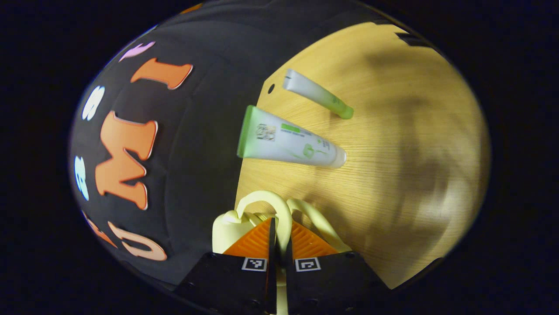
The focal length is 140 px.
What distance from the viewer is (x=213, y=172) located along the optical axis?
54.6 cm

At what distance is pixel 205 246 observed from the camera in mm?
494

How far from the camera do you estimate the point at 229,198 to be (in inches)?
23.52

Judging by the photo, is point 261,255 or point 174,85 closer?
point 261,255

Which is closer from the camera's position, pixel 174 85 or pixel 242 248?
pixel 242 248

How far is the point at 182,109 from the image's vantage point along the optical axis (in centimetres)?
43.1

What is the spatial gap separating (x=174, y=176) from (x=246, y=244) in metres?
0.516

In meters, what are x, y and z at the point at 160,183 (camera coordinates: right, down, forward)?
(-0.459, 0.105, 0.392)

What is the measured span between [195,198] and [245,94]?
60.1cm

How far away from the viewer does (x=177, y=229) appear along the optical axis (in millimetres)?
421

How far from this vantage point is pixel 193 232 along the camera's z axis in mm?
468

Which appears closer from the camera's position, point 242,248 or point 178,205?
point 242,248

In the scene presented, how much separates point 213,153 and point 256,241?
52.6 centimetres

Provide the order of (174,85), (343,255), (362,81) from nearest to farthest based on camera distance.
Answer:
1. (343,255)
2. (362,81)
3. (174,85)

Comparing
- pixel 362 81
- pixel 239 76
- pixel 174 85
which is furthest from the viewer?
pixel 239 76

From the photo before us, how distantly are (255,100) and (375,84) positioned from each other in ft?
2.004

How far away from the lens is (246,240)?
0.307 feet

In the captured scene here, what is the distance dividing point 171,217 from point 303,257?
24.04 inches

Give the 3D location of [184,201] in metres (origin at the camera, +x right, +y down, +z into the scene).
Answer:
(-0.388, 0.193, 0.460)

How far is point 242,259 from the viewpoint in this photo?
0.064m

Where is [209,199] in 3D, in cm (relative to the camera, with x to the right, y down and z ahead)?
(-30.2, 19.3, 53.3)

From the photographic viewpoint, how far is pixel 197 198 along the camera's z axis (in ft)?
1.636

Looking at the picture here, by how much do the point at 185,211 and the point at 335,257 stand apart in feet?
2.009
